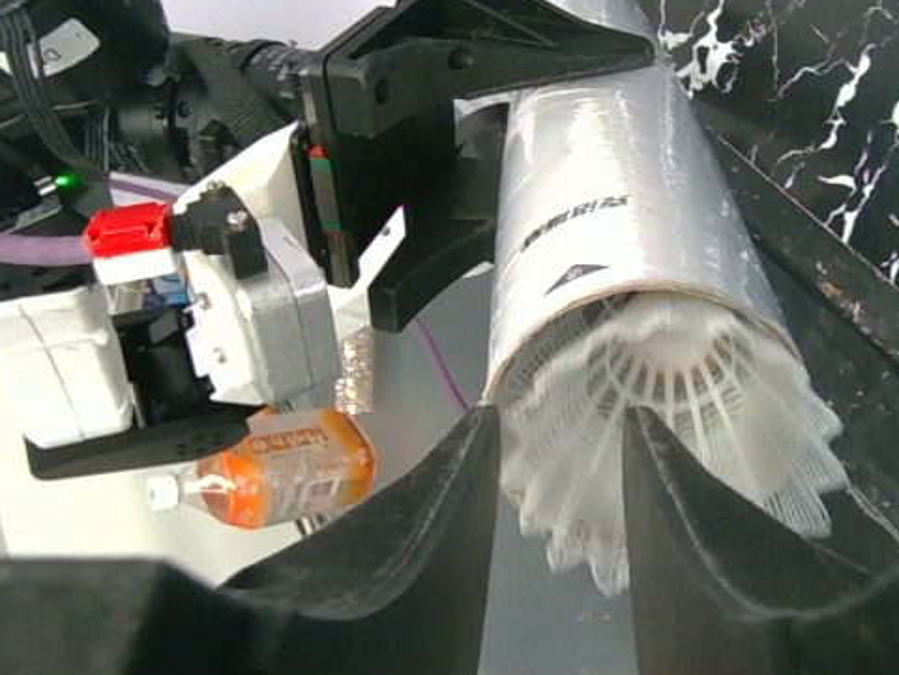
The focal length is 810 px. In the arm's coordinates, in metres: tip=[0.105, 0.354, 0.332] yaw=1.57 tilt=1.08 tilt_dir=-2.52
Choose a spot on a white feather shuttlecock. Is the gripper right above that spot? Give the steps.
White feather shuttlecock: pixel (669, 355)
Going straight down, the gripper lands at: (690, 403)
Offset right in the image ≈ -0.002 m
Offset up in the image ≈ 0.011 m
Image right, in the arm's axes = (cos(yaw), sin(yaw)) = (cos(1.57), sin(1.57)) = (0.001, 1.000)
Image up, in the arm's axes = (-sin(yaw), cos(yaw)) = (-1.000, 0.001)
Move = offset right · image right + offset up · image up = -0.002 · (0.001, 1.000) + 0.011 · (-1.000, 0.001) = (-0.011, -0.002) m
Target = tip + move = (0.105, 0.354) + (-0.011, -0.002) = (0.094, 0.352) m
Distance to move = √((-0.011)² + (-0.002)²) = 0.011 m
Lined up (within 0.02 m)? 0.011 < 0.02, so yes
